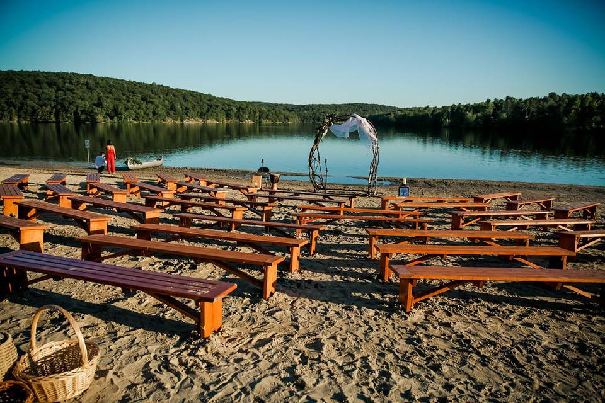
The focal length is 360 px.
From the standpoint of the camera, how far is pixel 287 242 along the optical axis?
529 centimetres

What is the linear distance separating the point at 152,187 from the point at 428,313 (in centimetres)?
786

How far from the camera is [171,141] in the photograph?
45.6 m

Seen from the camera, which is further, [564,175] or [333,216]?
[564,175]

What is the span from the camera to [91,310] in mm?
4051

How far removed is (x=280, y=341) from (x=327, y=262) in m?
2.51

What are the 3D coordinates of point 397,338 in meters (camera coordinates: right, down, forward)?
(0.98, 1.41, 3.70)

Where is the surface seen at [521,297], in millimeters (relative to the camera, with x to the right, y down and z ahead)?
(2970, 1304, 4855)

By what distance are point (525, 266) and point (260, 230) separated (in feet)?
16.7

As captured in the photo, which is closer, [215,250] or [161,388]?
[161,388]

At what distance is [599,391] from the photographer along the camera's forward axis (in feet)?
9.70

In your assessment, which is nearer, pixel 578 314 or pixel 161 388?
pixel 161 388

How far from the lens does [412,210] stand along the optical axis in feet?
36.5

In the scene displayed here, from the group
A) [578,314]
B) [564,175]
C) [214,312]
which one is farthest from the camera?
[564,175]

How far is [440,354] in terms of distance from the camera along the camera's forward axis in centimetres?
342

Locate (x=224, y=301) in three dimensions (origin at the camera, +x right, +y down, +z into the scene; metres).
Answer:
(-0.95, 1.23, 4.39)

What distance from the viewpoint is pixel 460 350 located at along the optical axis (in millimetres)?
3500

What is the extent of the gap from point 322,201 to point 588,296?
5742 mm

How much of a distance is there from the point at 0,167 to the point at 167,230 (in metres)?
17.8

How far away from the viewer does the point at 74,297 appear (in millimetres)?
4355

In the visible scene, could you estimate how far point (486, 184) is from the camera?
59.2 feet

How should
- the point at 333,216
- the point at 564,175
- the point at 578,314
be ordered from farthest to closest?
the point at 564,175 > the point at 333,216 > the point at 578,314

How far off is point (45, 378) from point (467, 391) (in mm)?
3177
